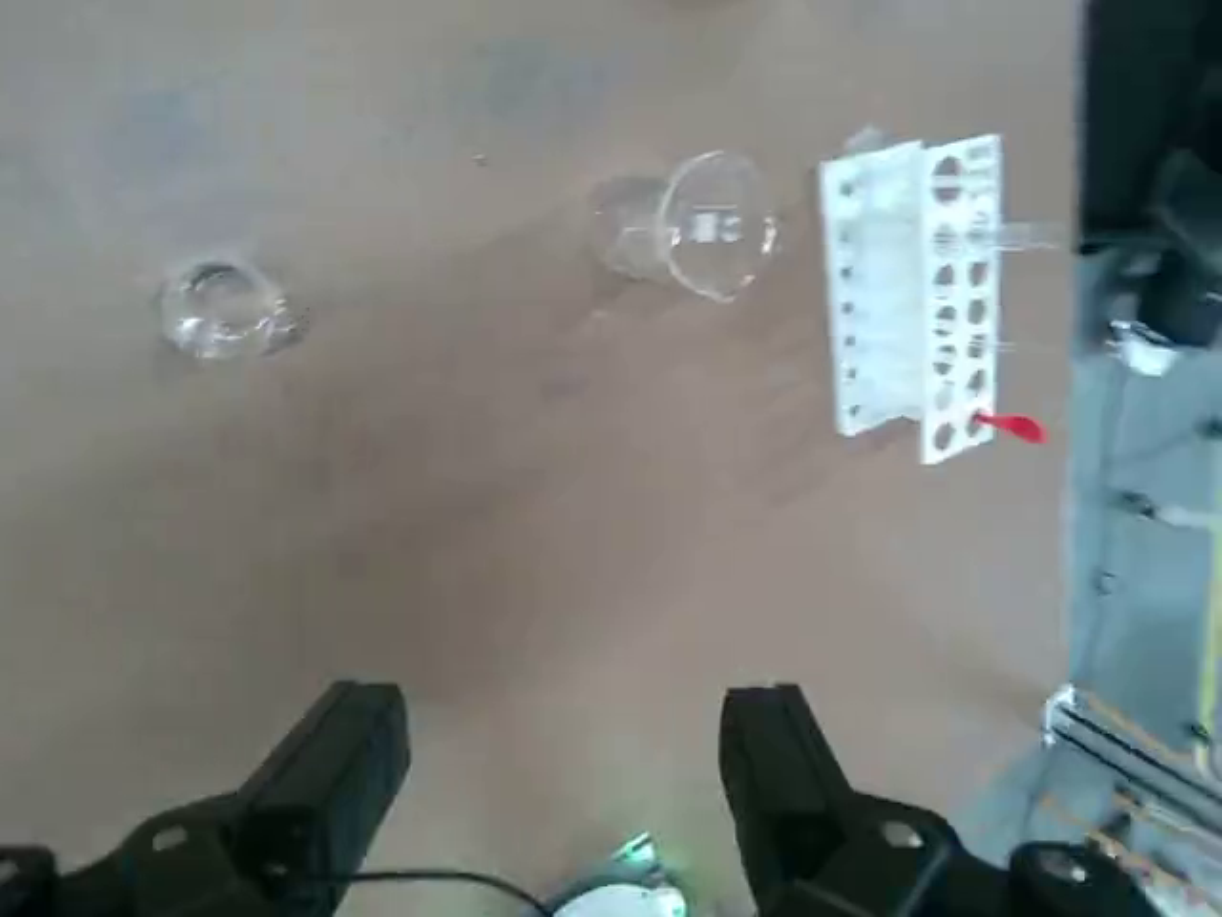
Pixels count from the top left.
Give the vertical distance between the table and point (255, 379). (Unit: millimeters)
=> approx. 0 millimetres
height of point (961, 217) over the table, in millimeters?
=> approx. 99 millimetres
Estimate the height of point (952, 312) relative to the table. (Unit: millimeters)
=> approx. 99 millimetres
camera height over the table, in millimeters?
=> approx. 461 millimetres
